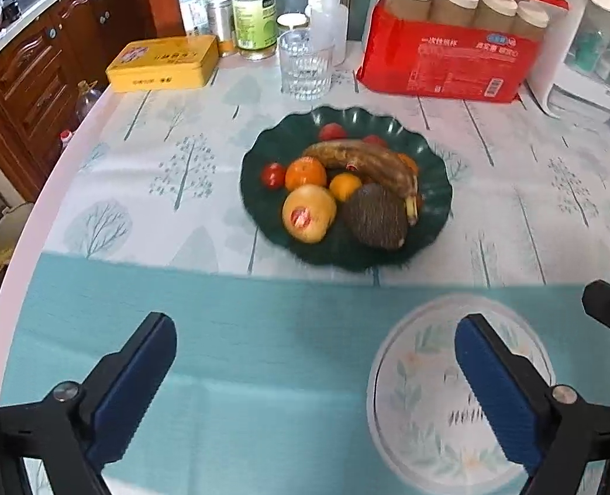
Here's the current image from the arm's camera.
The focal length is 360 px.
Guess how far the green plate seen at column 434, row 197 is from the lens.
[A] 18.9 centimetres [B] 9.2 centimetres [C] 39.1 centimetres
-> [C] 39.1 centimetres
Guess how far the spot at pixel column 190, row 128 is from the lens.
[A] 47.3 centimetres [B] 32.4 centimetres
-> [A] 47.3 centimetres
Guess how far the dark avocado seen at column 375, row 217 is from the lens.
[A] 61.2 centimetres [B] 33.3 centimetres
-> [B] 33.3 centimetres
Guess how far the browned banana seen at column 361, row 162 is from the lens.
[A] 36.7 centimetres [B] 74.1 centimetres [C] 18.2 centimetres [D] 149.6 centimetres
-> [A] 36.7 centimetres
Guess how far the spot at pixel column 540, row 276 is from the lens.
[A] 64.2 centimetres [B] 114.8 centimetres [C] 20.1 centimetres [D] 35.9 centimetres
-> [D] 35.9 centimetres
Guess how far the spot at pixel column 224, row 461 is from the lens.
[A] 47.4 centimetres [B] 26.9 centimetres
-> [B] 26.9 centimetres
